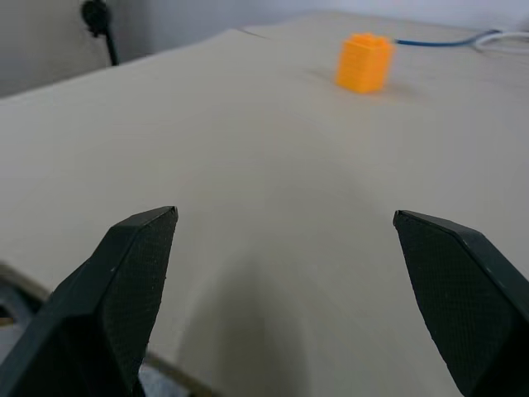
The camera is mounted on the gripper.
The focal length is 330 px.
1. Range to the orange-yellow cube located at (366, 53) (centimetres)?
Roughly 26.9 centimetres from the viewpoint.
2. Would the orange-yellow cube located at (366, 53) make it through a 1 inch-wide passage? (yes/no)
no
